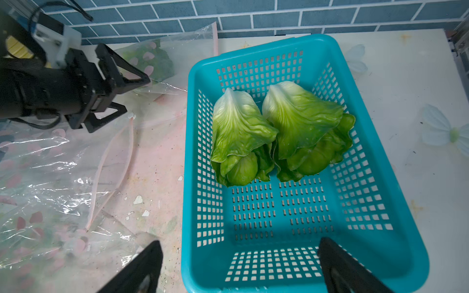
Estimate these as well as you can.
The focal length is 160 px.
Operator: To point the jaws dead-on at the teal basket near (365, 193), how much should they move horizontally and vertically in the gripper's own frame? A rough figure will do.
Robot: Right by 17 cm and down by 6 cm.
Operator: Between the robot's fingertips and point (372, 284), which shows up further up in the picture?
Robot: The robot's fingertips.
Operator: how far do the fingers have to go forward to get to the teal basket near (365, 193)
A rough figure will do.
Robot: 12 cm.
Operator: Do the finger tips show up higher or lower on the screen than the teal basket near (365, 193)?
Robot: Lower.
